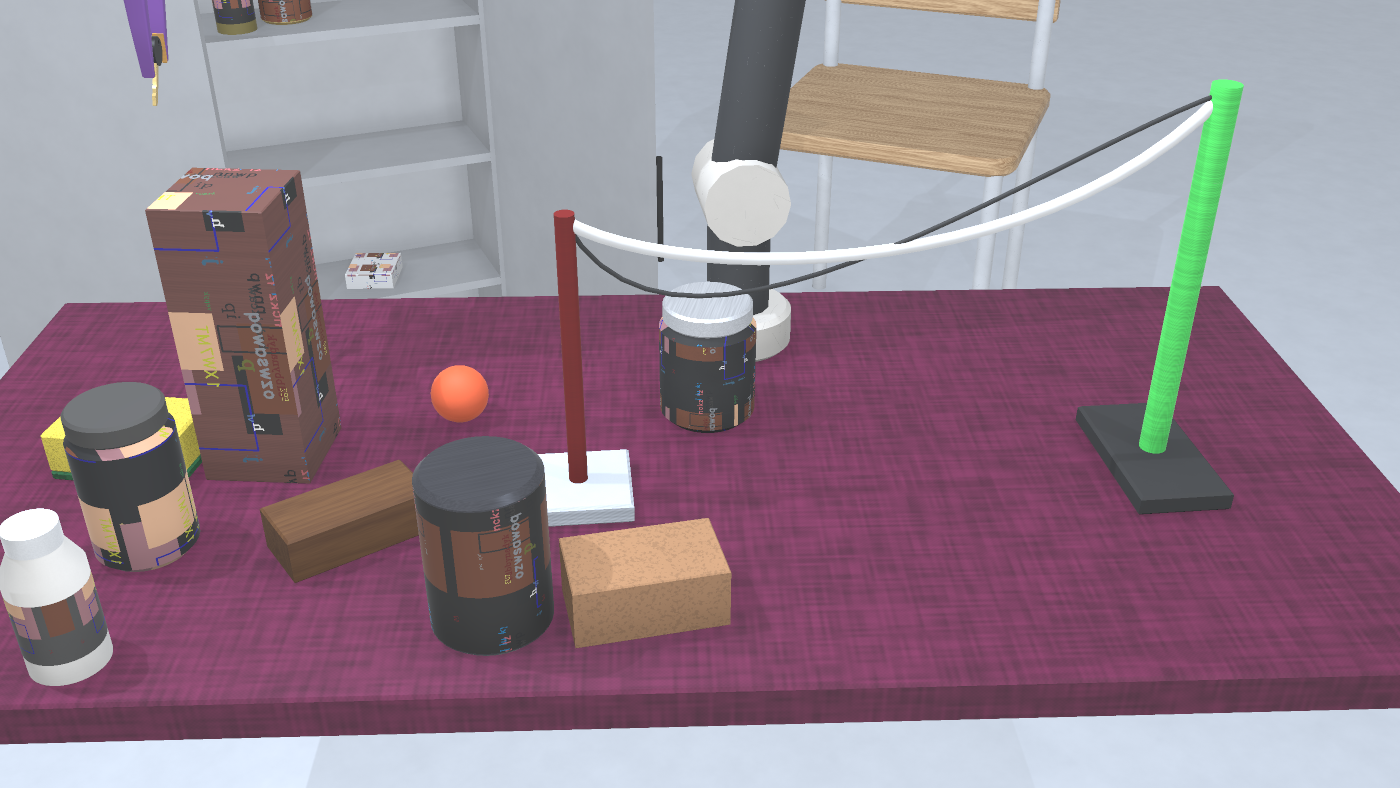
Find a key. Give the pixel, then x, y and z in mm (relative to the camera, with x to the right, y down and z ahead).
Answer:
(157, 62), at (-383, -234, 925)

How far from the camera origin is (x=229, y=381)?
0.879 meters

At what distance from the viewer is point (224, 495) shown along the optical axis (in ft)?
2.972

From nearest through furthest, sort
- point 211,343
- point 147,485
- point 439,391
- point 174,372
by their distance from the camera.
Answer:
point 147,485 → point 211,343 → point 439,391 → point 174,372

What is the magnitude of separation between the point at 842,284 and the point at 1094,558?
1.881 metres

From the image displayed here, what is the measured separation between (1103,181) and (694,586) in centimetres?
36.0

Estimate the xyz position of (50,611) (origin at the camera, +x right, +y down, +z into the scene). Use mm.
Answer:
(-356, 119, 718)

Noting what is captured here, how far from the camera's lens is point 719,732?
160.4 cm

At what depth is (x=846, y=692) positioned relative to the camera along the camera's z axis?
74.6 centimetres

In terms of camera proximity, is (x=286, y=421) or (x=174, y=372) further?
(x=174, y=372)

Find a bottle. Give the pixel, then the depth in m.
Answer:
(52, 600), 0.716 m

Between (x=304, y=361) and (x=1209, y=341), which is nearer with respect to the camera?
(x=304, y=361)

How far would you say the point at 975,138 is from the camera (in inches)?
82.74

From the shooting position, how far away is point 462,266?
7.296 feet

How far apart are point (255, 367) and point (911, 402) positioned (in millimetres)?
482

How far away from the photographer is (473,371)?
3.205 ft

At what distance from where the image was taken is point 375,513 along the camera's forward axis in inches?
32.91

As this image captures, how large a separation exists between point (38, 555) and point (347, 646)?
0.174 m

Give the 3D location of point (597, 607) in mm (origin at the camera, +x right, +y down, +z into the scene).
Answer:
(-59, 123, 758)
